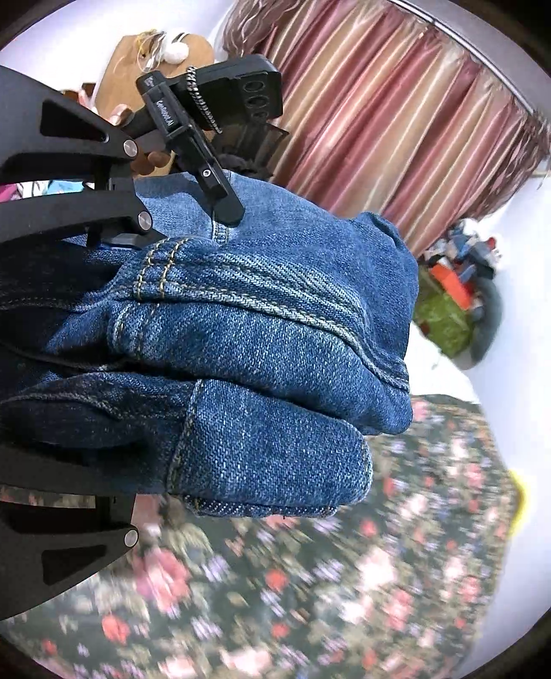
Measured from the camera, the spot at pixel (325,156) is 127.6cm away.
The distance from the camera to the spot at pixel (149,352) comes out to 6.5cm.
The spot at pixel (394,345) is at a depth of 10.3cm.
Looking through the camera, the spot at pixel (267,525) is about 23.5cm away.
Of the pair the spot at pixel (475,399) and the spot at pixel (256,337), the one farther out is the spot at pixel (475,399).
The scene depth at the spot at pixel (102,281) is 7.4cm.
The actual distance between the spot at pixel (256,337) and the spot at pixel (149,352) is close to 2.9cm.
